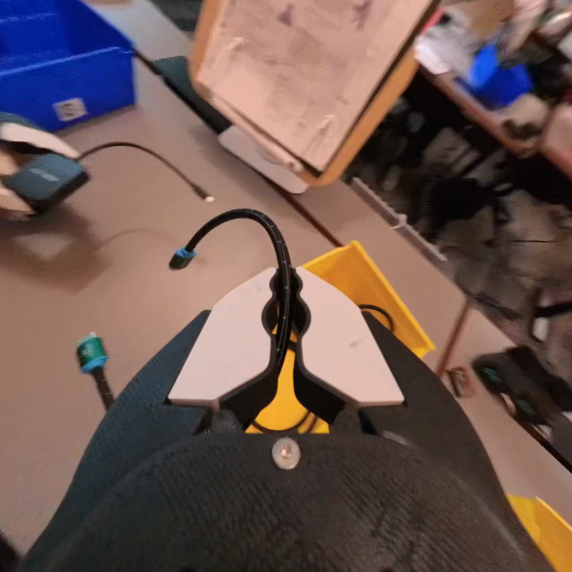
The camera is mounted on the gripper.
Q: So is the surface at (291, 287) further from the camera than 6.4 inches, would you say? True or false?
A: false
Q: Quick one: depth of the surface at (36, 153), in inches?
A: 11.0 inches
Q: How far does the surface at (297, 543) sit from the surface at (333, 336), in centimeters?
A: 5.3 centimeters
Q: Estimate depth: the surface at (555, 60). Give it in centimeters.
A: 215.7 centimeters
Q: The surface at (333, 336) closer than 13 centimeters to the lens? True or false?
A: true
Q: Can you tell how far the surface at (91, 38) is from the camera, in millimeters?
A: 465 millimeters
